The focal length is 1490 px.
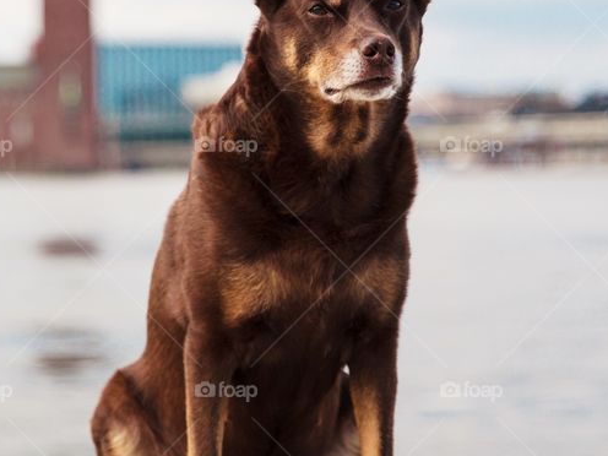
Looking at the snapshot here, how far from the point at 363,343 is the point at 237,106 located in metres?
0.63

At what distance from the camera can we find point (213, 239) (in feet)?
11.2

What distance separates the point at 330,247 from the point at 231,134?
0.36m

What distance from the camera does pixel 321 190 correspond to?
135 inches

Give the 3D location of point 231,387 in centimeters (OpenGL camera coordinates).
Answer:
(-17, -37, -350)

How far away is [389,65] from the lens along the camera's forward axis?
3.29 meters

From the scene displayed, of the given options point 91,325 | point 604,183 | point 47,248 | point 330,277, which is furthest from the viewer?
point 604,183

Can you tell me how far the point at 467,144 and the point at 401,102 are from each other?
256 inches

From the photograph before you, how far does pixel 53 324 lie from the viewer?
11985mm

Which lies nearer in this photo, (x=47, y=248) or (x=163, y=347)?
(x=163, y=347)

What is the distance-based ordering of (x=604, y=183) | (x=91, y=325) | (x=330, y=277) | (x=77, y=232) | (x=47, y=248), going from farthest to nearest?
(x=604, y=183) > (x=77, y=232) > (x=47, y=248) > (x=91, y=325) > (x=330, y=277)

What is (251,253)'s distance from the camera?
133 inches

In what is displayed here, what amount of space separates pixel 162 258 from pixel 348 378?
1.81 ft

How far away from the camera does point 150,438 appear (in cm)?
375

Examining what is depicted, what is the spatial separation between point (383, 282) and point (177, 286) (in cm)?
51

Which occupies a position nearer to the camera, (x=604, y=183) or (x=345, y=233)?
(x=345, y=233)

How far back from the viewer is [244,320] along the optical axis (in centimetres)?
339

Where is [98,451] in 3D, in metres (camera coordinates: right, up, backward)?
(-0.53, -0.58, -3.84)

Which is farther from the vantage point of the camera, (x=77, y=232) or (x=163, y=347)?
(x=77, y=232)

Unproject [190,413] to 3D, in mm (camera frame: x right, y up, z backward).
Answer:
(-261, -427, -3429)

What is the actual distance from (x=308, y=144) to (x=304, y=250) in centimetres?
25

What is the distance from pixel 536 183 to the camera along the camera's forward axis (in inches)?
2937

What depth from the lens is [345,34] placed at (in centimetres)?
332
